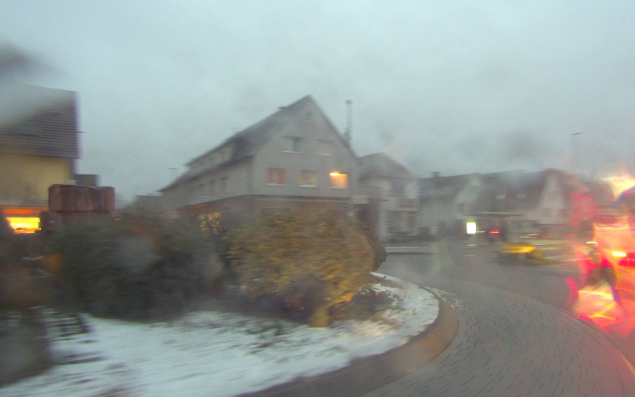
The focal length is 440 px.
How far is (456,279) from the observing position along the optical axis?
35.9ft

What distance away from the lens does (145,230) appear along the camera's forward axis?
6.48 meters

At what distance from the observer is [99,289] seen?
544 cm

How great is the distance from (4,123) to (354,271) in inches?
1299

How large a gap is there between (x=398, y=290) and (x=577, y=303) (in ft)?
11.5

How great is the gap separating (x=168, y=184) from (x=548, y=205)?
53353 mm

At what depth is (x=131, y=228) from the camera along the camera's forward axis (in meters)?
6.29

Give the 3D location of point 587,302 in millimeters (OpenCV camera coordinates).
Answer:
(5375, 1990, 8432)

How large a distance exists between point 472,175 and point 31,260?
5276cm

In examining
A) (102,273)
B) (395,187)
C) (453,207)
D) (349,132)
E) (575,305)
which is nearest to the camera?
(102,273)

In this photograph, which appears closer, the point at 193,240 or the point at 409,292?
the point at 193,240

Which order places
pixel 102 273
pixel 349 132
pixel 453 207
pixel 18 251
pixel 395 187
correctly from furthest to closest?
pixel 453 207
pixel 395 187
pixel 349 132
pixel 18 251
pixel 102 273

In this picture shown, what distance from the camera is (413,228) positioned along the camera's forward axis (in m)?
46.3

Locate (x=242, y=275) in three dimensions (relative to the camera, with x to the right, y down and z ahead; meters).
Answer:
(-1.01, 1.02, 6.05)

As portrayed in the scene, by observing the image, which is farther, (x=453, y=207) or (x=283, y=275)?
(x=453, y=207)

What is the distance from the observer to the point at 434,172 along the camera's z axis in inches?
2278

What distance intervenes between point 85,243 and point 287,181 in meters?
32.2

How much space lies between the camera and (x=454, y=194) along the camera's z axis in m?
52.1

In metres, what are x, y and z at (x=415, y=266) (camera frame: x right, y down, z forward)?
(3.29, 2.18, 14.57)

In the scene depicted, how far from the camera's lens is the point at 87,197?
28.2ft

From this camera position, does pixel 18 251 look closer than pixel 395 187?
Yes

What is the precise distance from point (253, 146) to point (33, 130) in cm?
1497

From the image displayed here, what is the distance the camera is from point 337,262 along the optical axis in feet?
19.1
